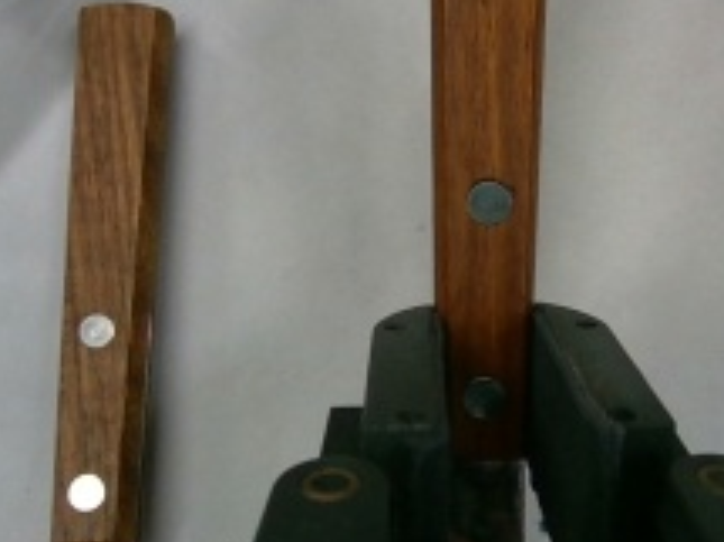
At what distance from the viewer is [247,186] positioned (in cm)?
14.3

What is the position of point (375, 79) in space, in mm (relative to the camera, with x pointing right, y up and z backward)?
(3, 37, -145)

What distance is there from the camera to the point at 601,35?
14.5cm

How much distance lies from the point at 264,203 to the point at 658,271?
76 mm

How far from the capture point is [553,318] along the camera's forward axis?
0.296 ft

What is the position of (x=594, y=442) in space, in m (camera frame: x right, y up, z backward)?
(0.022, -0.017, -0.068)

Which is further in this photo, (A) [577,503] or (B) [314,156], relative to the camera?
(B) [314,156]

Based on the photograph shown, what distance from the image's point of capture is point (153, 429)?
136 millimetres

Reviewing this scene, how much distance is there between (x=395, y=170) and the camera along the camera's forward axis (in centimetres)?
14.2

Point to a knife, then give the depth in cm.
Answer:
(486, 116), 8.6 cm

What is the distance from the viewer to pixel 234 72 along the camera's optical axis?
0.147 m

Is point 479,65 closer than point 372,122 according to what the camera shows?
Yes

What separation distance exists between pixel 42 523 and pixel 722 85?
153 mm

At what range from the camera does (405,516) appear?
0.069m

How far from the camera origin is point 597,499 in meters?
0.067

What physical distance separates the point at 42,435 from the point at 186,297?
3.6cm

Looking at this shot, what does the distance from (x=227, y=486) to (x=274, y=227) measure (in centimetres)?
4.9

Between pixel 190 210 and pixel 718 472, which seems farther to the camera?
pixel 190 210
